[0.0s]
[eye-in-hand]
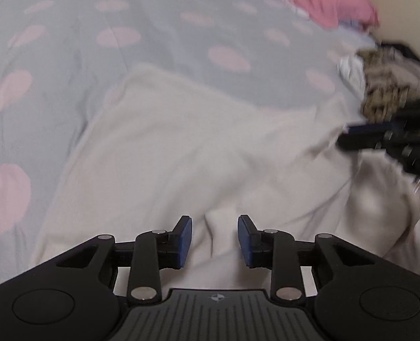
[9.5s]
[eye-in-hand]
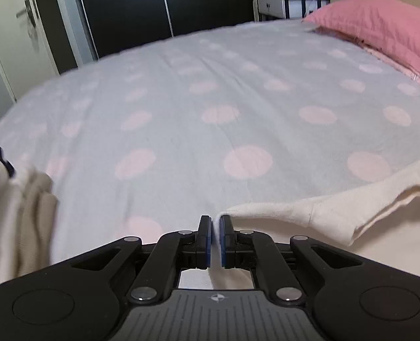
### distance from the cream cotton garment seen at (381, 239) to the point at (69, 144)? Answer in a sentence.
From the cream cotton garment seen at (381, 239) to the point at (69, 144) it is 57.7 cm.

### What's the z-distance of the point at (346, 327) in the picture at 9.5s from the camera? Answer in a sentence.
The distance from the camera to the point at (346, 327) in the picture at 9.5s is 4.3 cm.

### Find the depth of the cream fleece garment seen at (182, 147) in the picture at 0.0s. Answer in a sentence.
Looking through the camera, the cream fleece garment seen at (182, 147) in the picture at 0.0s is about 24.7 cm away.

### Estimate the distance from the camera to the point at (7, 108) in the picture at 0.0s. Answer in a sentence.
From the lens, the point at (7, 108) in the picture at 0.0s is about 21.4 cm away.

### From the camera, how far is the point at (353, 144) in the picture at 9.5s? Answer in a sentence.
The camera depth at the point at (353, 144) in the picture at 9.5s is 34.8 cm.

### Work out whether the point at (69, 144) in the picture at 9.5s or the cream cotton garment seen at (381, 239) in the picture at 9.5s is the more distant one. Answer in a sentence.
Of the point at (69, 144) in the picture at 9.5s and the cream cotton garment seen at (381, 239) in the picture at 9.5s, the one farther from the camera is the point at (69, 144) in the picture at 9.5s.

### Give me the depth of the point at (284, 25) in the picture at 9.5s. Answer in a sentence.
From where the picture was taken, the point at (284, 25) in the picture at 9.5s is about 106.0 cm away.

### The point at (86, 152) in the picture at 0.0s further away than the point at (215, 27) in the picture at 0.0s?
Nope.

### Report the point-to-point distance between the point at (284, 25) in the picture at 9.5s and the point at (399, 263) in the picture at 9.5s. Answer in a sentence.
The 3D distance between the point at (284, 25) in the picture at 9.5s and the point at (399, 263) in the picture at 9.5s comes to 121.2 cm.

